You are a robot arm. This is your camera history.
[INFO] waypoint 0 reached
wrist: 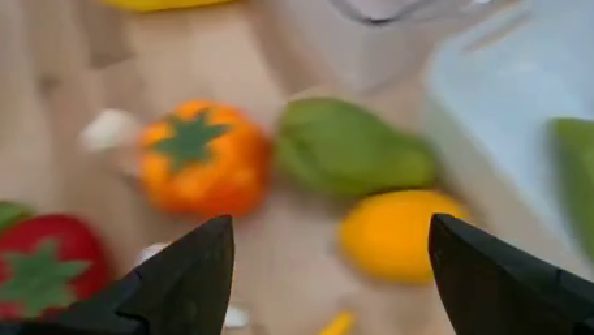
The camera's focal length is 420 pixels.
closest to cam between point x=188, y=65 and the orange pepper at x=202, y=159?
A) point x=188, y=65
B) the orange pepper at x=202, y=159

B)

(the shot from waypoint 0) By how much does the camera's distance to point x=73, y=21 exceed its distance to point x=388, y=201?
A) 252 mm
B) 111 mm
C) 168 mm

B)

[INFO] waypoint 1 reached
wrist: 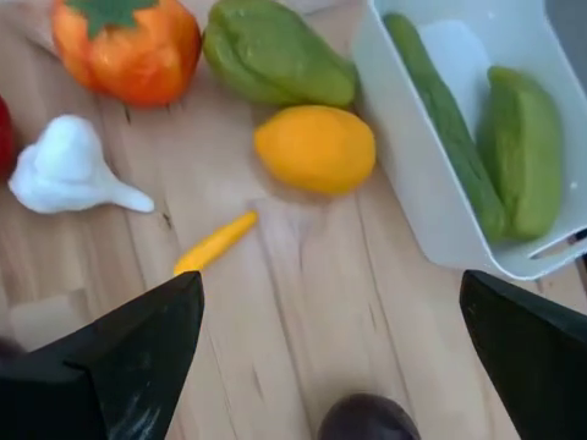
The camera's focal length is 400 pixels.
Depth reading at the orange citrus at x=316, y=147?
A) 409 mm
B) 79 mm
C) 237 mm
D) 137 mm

C)

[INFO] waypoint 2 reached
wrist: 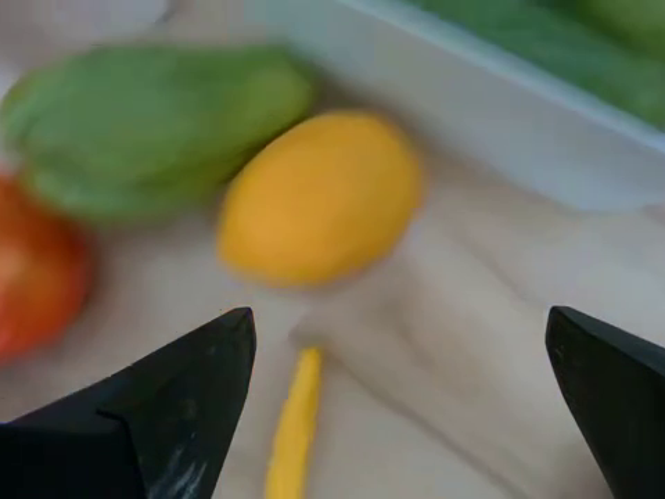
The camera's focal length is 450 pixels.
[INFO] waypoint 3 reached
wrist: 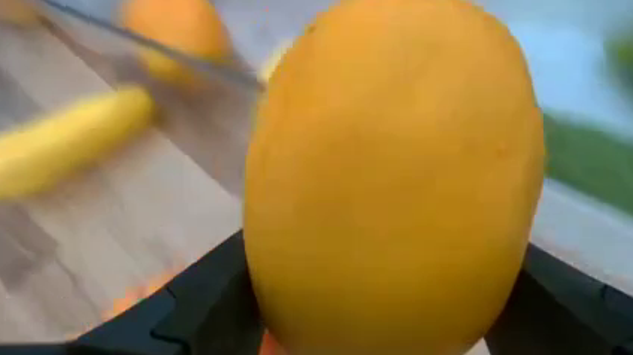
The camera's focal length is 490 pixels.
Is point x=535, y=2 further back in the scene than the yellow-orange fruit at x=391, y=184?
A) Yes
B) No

A)

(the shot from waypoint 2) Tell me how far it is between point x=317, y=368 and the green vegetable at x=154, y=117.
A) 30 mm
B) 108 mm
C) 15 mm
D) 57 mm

B)

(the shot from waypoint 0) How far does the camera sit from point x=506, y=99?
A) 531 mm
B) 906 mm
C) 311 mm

C)

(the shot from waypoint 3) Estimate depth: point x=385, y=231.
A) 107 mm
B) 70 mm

B)

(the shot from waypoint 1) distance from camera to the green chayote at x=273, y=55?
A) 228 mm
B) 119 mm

A)

